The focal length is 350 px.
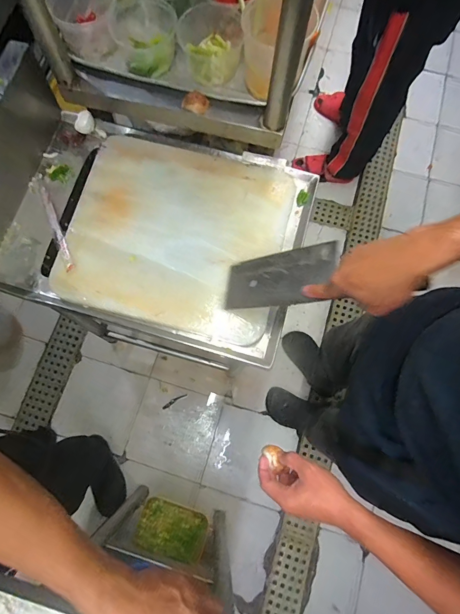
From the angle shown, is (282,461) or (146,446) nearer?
(282,461)

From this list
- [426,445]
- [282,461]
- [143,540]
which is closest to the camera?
[426,445]

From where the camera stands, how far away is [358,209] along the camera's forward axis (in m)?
1.543

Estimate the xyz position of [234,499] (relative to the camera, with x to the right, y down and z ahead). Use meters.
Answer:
(0.010, 0.666, 1.212)

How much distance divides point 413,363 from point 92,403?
1185 mm

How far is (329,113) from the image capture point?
159.5 cm

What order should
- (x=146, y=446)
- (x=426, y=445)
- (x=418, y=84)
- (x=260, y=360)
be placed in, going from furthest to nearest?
(x=418, y=84)
(x=146, y=446)
(x=260, y=360)
(x=426, y=445)

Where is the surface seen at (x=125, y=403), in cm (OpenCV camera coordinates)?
(-40.9, 37.3, 134.2)

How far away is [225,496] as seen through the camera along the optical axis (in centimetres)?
121.4

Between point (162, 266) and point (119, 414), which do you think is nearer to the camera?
point (162, 266)

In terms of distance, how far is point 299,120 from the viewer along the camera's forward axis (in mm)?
1770

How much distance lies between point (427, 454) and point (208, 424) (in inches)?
39.01

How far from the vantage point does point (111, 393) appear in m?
1.339

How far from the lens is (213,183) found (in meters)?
0.671

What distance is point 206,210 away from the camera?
26.04 inches

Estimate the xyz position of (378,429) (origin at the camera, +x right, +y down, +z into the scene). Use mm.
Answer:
(202, 169, 496)

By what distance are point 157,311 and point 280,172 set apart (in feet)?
1.192

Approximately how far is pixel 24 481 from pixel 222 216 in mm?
507

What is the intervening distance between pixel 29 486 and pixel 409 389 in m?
0.430

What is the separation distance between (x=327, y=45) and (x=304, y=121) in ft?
1.270

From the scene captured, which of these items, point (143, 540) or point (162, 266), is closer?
point (162, 266)

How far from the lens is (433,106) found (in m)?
1.665

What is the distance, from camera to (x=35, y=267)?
0.646 meters
